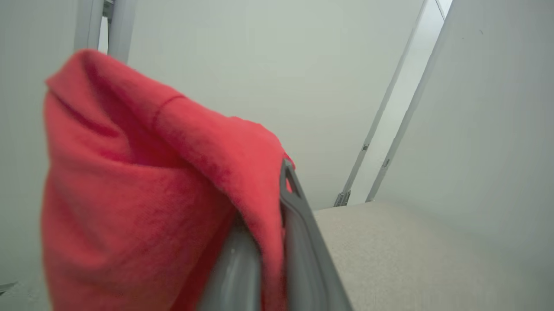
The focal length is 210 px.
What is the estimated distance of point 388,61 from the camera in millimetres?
970

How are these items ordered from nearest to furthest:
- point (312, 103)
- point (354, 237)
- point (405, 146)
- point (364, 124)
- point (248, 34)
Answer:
1. point (354, 237)
2. point (248, 34)
3. point (312, 103)
4. point (405, 146)
5. point (364, 124)

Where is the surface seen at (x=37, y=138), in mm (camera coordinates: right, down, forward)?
(-427, -29, 359)

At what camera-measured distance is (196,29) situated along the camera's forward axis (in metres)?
0.452

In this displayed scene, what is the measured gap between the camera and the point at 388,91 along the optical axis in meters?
1.003

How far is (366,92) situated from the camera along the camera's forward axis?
3.234 ft

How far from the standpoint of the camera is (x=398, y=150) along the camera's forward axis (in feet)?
2.989

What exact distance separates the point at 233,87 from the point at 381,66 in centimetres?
74.7

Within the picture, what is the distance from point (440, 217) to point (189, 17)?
100.6 cm

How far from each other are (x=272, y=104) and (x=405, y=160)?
62.8cm

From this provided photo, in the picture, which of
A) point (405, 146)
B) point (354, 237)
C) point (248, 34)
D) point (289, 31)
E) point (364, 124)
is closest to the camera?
point (354, 237)

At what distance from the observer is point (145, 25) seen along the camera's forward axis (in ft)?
1.295

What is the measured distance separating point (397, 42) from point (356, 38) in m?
0.287

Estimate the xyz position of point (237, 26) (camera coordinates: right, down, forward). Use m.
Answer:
(-0.090, -0.307, 0.503)

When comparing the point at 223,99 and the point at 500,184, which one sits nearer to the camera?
the point at 223,99

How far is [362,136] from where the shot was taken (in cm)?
115.7

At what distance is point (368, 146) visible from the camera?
104.0cm

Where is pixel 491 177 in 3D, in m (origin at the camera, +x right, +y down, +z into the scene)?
(0.715, 0.079, 0.669)

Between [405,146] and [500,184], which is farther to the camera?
[405,146]

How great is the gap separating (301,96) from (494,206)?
28.84 inches

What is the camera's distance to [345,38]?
2.426ft

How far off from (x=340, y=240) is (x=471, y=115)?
706 mm

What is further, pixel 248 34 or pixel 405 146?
pixel 405 146
